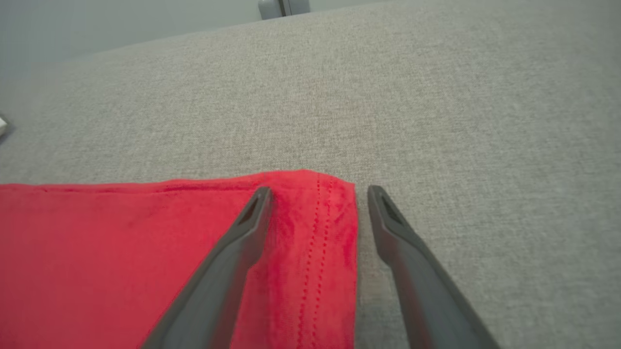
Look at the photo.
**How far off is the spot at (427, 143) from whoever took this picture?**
about 122 millimeters

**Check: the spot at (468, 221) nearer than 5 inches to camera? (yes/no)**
yes

